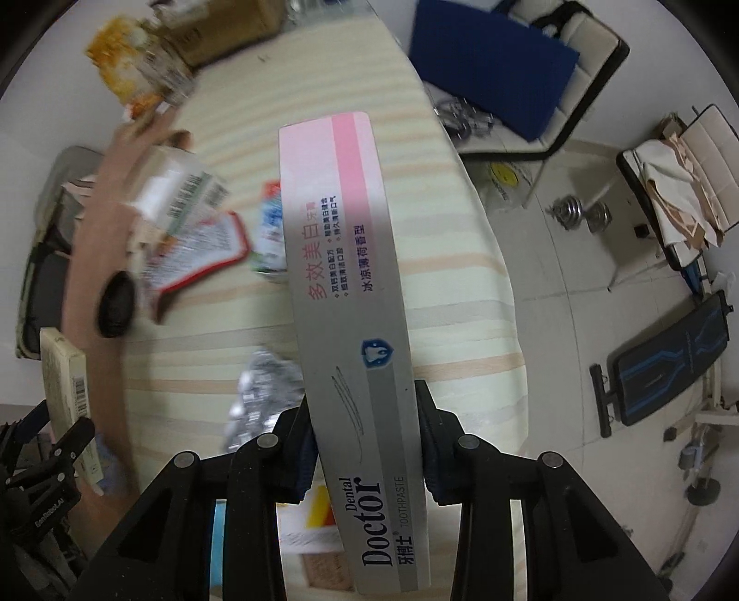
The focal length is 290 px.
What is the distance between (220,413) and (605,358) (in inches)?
49.59

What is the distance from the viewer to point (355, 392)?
8.6 cm

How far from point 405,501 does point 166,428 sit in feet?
0.901

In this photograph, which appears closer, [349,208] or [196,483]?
[196,483]

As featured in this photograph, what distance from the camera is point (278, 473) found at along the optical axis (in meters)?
0.069

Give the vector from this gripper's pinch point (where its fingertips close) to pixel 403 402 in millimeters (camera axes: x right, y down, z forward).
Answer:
(10, -9, -45)

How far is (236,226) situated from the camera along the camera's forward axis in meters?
0.250

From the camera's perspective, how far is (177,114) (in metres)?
0.339

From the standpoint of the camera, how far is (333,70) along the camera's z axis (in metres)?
0.296

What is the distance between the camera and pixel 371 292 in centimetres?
8.5

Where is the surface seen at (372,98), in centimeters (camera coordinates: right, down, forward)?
(0.7, -26.3, 27.3)

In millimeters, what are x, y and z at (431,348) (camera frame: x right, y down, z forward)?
(50, 27, 215)

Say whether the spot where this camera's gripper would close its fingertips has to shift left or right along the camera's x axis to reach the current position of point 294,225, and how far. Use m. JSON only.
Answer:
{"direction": "left", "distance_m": 0.024}

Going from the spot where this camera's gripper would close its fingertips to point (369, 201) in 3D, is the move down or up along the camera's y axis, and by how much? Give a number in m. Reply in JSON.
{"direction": "up", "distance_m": 0.072}

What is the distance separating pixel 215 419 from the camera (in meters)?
0.225

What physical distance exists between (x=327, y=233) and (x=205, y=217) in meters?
0.257

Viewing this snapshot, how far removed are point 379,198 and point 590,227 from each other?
4.386ft

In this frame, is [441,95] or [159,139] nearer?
[159,139]

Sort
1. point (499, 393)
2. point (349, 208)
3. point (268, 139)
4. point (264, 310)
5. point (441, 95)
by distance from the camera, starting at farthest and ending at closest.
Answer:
point (441, 95), point (268, 139), point (264, 310), point (499, 393), point (349, 208)

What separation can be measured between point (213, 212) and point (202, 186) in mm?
38

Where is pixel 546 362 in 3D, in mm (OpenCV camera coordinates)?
(654, 176, 880)

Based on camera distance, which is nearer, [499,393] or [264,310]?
[499,393]

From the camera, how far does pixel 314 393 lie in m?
0.087

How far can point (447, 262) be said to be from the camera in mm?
225

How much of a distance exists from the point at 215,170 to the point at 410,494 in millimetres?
372

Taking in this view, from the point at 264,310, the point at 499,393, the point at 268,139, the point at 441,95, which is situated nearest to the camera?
the point at 499,393

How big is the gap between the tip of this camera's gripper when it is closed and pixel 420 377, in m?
0.092
